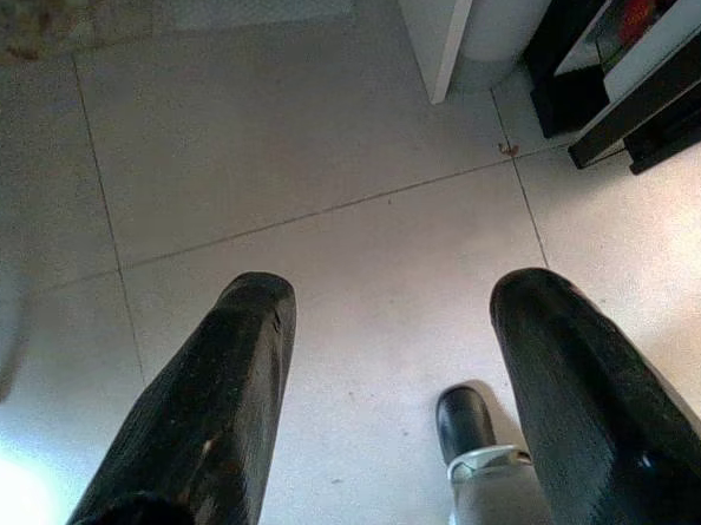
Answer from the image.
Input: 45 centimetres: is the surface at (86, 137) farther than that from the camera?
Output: Yes.
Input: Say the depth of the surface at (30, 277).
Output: 65.7 centimetres.
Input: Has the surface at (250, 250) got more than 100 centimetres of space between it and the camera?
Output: No.
